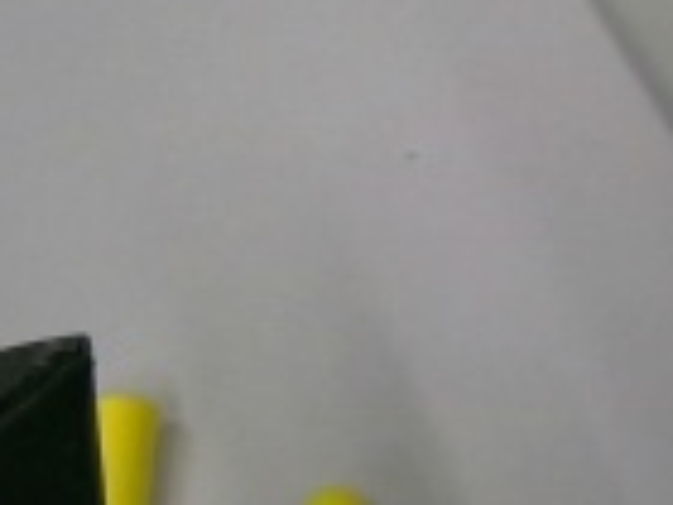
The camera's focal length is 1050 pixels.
<question>Can you tell how far pixel 670,440 is from the camera (centimetres)? A rough figure will do. Format: JSON</question>
<answer>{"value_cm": 16}</answer>
<question>How far away does pixel 36,199 sit from the point where this was shot (centimetres)? A rough figure will do. Format: JSON</question>
<answer>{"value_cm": 19}</answer>
<question>How far is pixel 209,170 from me, looking through this camera (centimetres)? A rough figure will do. Format: JSON</question>
<answer>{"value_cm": 19}</answer>
